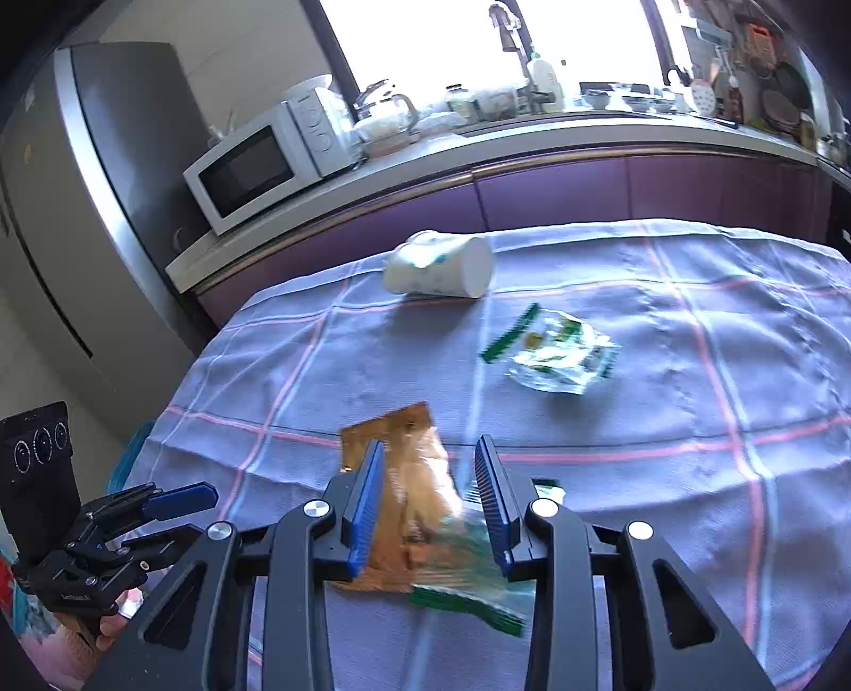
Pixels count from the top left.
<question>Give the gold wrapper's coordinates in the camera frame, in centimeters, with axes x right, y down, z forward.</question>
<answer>(-1.2, 5.7, 16.2)</answer>
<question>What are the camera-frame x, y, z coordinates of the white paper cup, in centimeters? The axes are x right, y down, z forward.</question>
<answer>(1.2, -8.3, 25.7)</answer>
